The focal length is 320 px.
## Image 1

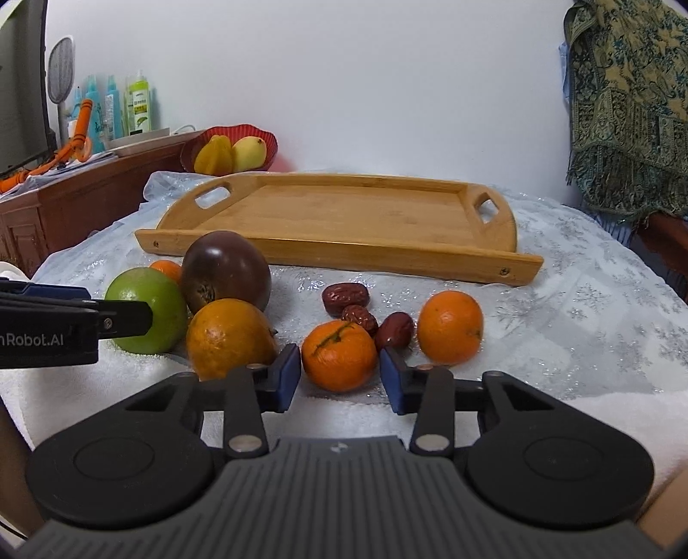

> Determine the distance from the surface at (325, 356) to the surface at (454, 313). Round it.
3in.
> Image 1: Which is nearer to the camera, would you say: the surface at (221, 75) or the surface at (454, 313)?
The surface at (454, 313).
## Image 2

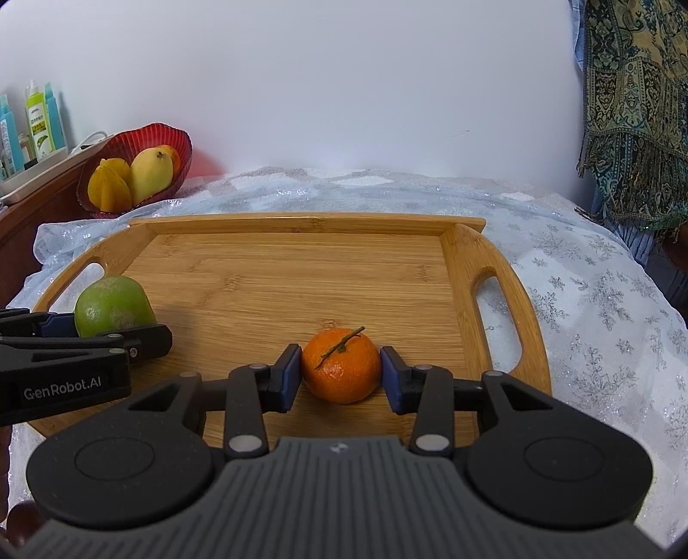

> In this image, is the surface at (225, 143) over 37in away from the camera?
No.
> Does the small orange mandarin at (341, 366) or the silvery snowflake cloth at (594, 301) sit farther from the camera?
The silvery snowflake cloth.
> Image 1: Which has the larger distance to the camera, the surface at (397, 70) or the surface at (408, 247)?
The surface at (397, 70).
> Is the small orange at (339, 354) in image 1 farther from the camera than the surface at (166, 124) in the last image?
No.
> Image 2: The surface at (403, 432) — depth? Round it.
6in.
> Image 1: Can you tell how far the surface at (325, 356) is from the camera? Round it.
6in.
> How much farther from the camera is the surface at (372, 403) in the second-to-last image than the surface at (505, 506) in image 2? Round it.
4in.
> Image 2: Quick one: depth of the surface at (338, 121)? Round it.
20in.
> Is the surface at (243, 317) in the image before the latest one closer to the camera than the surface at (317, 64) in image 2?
Yes.
